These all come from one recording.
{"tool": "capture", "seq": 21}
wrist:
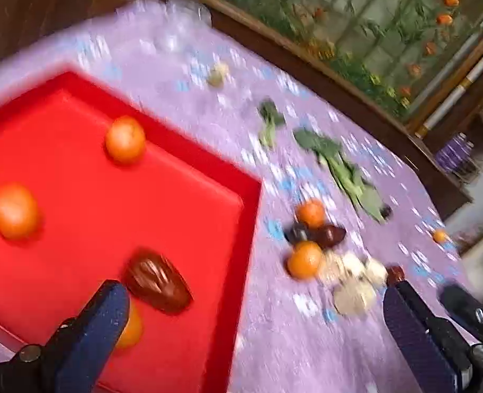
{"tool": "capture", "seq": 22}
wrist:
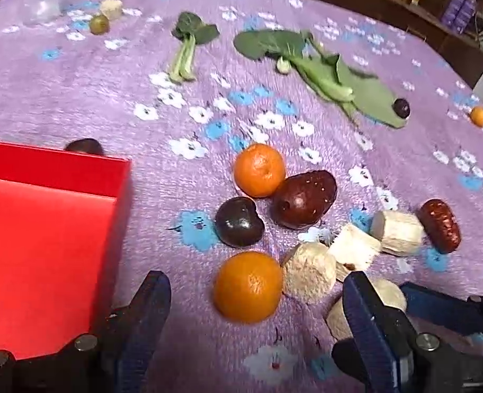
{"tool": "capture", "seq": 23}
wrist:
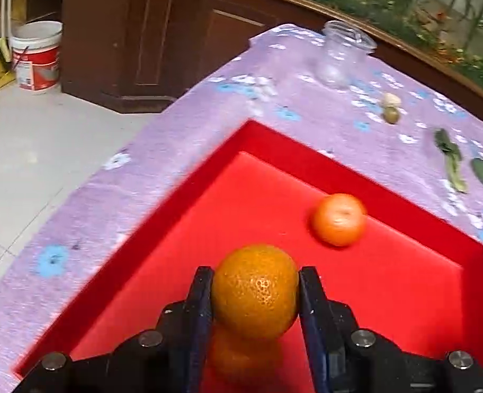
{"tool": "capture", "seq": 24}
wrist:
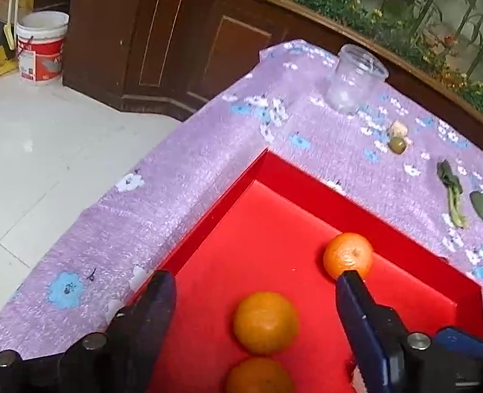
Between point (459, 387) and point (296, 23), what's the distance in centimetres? 133.5 centimetres
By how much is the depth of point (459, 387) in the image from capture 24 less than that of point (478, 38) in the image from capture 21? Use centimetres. 114.9 centimetres
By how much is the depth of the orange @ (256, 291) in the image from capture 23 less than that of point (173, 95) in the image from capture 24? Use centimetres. 143.8 centimetres
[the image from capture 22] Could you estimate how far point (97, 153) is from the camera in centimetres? 18.7 centimetres
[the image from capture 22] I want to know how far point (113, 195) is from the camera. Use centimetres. 18.2 centimetres
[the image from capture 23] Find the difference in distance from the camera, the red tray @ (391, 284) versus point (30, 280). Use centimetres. 6.2 centimetres
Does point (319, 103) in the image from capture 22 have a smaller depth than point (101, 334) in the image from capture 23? no
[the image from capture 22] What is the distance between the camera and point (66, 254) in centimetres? 15.7 centimetres
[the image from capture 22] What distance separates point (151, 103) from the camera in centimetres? 25.0 centimetres
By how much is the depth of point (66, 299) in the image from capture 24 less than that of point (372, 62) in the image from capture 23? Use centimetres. 46.2 centimetres
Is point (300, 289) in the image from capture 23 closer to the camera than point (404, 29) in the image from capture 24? yes
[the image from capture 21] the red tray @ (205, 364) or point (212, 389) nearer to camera point (212, 389)
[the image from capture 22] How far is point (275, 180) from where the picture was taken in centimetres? 19.7 centimetres
